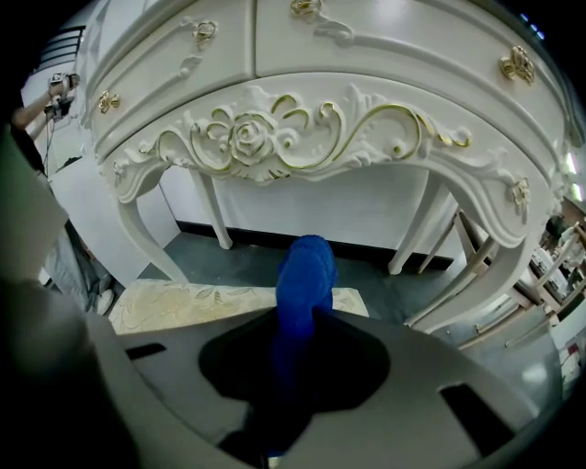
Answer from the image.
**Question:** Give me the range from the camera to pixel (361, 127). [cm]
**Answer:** 7.3 cm, roughly.

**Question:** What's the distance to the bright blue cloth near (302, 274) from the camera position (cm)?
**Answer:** Estimated at 9.5 cm.

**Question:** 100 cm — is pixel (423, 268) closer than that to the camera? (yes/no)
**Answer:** yes

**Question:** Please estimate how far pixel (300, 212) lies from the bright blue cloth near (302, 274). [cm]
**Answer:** Approximately 54.6 cm.

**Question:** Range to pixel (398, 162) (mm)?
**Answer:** Pixel (398, 162) sits about 80 mm away.

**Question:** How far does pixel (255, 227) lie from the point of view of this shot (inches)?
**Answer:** The depth is 29.2 in.

